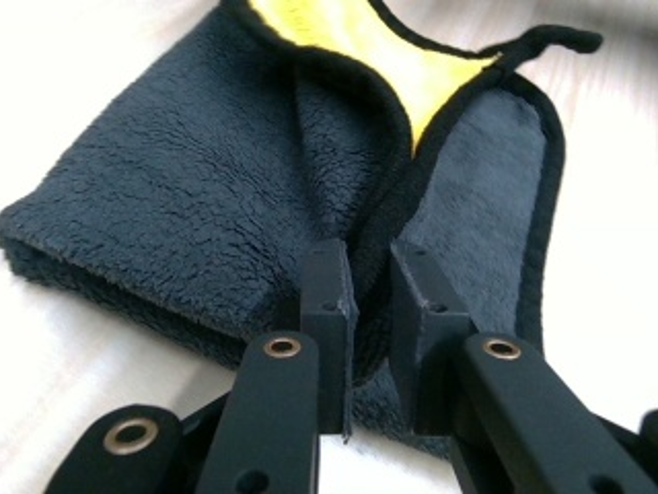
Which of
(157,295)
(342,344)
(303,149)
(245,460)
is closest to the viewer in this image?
(245,460)

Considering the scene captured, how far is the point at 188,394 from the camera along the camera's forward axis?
123mm

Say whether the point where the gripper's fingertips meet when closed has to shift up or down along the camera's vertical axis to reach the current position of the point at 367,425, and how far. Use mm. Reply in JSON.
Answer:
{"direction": "down", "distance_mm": 42}

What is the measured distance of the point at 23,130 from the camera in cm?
15.5

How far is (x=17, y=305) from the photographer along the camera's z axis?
12.5cm

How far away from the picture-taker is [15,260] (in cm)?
12.4

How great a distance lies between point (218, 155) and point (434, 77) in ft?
0.427

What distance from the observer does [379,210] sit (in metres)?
0.126

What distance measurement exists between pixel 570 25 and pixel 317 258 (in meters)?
0.294

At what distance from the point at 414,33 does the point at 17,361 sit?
22.7 cm

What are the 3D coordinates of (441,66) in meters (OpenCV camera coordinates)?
(0.057, -0.091, 0.226)

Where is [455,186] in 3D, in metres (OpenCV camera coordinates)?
(0.054, -0.026, 0.192)

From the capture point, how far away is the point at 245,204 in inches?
4.94

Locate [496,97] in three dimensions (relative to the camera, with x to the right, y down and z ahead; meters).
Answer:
(0.086, -0.077, 0.229)

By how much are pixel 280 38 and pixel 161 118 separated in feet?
0.211

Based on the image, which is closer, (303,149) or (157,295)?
(157,295)

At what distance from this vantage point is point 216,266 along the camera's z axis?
0.107m

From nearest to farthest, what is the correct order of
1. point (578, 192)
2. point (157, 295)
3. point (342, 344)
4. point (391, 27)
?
point (342, 344) < point (157, 295) < point (578, 192) < point (391, 27)

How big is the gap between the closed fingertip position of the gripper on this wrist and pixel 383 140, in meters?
0.065

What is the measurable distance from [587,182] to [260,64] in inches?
6.34

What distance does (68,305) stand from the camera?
0.129 meters

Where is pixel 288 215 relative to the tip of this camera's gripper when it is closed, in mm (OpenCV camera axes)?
(-20, -17, 16)

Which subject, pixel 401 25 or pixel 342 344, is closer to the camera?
pixel 342 344

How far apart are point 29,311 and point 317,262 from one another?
0.090 m

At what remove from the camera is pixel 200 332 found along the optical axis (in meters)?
0.105

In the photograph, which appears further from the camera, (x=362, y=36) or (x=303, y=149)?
(x=362, y=36)

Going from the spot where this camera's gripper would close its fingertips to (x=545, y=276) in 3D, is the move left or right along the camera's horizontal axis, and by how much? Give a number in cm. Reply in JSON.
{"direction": "right", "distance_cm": 7.8}
